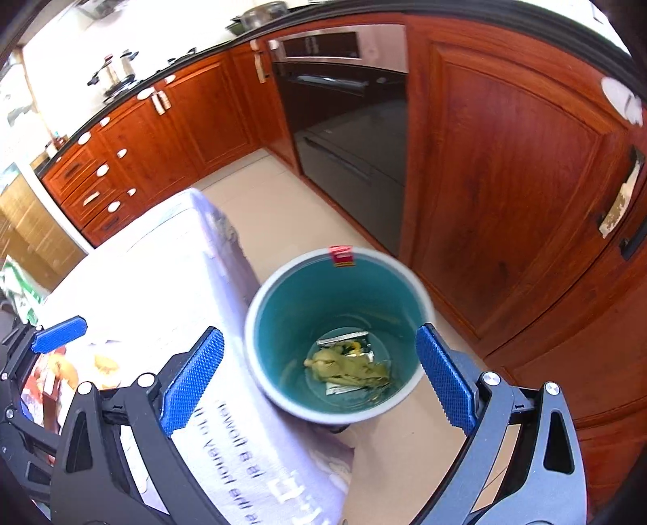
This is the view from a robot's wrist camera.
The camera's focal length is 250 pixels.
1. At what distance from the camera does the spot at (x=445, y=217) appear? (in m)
0.420 meters.
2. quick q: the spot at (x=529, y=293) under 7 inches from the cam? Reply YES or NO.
NO.
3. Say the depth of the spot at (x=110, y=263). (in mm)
362 millimeters.
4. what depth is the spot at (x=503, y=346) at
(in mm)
410 millimeters.
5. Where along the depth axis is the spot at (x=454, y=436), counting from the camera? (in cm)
46.1 centimeters.
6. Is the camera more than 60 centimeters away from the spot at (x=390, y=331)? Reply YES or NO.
NO.
